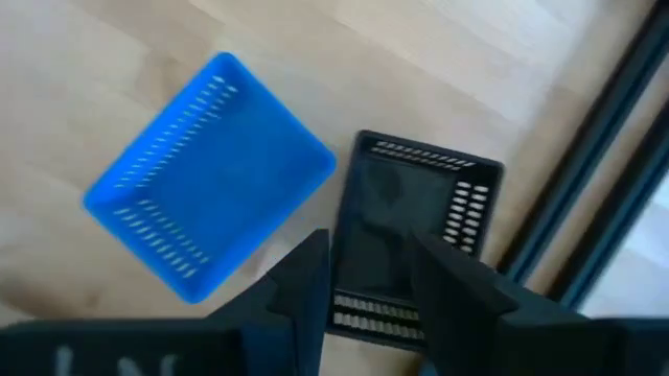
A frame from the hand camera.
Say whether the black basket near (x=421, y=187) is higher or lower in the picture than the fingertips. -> Higher
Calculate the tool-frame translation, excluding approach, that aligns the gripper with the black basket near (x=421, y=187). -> Right 67 millimetres, down 49 millimetres
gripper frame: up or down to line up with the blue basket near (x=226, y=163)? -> Down
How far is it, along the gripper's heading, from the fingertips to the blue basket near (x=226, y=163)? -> Approx. 185 millimetres
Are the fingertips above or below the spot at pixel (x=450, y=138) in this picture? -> Below
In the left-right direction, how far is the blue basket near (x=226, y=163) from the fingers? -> Left 105 millimetres
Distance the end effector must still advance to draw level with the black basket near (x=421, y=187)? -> Approx. 187 millimetres
